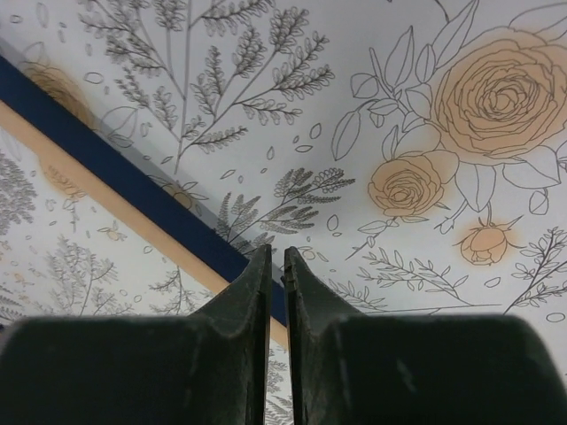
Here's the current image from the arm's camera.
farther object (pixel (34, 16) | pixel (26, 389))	Pixel (34, 16)
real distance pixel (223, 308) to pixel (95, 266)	19 centimeters
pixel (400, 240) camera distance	15 centimeters
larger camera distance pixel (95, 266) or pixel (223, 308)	Pixel (95, 266)
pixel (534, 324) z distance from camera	15 centimeters
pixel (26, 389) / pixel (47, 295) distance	30 centimeters
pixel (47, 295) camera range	28 centimeters
